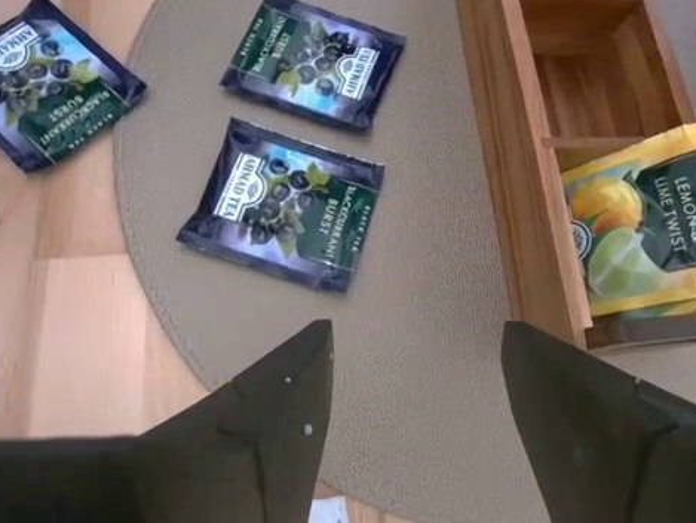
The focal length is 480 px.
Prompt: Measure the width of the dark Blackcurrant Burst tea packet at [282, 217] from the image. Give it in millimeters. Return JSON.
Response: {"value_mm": 74}

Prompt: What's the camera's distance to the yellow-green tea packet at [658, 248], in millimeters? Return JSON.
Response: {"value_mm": 183}

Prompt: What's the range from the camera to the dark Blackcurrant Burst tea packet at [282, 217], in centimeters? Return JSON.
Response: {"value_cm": 21.4}

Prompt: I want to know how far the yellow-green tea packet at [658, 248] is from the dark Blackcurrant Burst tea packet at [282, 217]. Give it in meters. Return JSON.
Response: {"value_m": 0.153}

